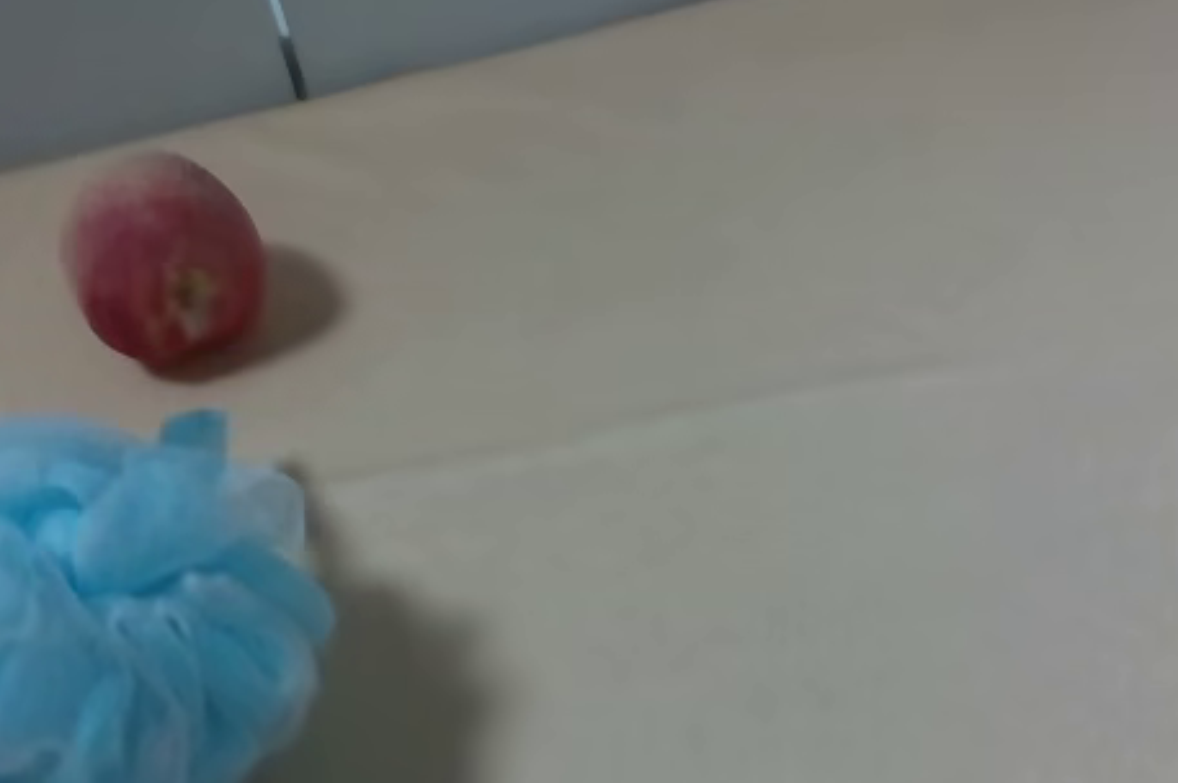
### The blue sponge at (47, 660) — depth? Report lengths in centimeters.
36.2 cm.

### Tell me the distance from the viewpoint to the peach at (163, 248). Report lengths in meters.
0.531 m.

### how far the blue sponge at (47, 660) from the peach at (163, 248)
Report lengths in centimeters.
21.2 cm.

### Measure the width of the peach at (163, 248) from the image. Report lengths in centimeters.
6.4 cm.

